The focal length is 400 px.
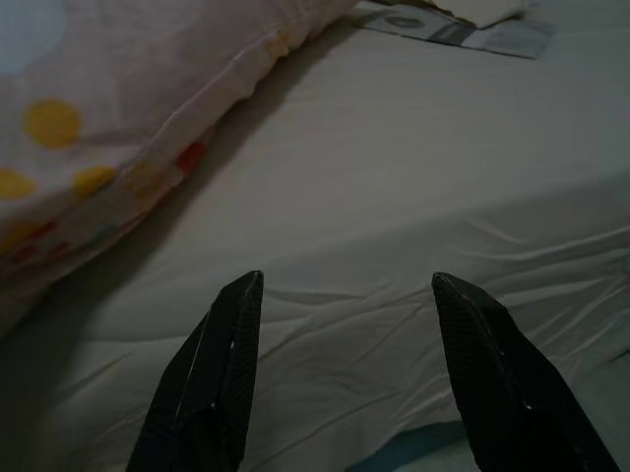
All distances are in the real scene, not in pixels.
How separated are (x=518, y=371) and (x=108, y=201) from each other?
15.2 centimetres

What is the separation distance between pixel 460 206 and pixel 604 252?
0.387ft

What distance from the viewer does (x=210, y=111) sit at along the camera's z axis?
0.732 feet

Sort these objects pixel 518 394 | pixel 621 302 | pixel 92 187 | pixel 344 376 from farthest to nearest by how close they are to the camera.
pixel 621 302 > pixel 344 376 > pixel 92 187 > pixel 518 394

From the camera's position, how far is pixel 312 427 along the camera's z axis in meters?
0.251

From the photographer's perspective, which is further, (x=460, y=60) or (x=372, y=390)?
(x=460, y=60)

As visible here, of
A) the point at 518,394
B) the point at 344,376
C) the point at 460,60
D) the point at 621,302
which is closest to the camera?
the point at 518,394

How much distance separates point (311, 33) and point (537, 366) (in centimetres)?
36.1

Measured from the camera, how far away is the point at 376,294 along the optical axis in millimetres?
212

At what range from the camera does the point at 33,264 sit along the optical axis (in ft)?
0.492

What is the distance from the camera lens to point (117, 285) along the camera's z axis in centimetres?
18.1

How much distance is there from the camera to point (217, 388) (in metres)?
0.070

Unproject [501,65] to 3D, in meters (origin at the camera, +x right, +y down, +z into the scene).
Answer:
(0.182, -0.163, 0.388)

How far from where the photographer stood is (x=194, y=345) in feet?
0.262

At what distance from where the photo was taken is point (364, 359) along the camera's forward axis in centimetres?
23.1

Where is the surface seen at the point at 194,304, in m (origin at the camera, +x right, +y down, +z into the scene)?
(-0.056, 0.034, 0.183)

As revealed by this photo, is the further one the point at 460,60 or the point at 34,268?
the point at 460,60

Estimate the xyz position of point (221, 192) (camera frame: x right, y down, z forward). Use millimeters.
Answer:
(-55, -23, 231)

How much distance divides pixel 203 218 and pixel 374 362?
0.129m

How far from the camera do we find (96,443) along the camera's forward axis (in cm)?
18.5

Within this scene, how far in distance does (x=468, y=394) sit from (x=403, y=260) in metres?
0.129

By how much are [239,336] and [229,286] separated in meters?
0.020

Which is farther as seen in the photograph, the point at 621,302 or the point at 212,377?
the point at 621,302
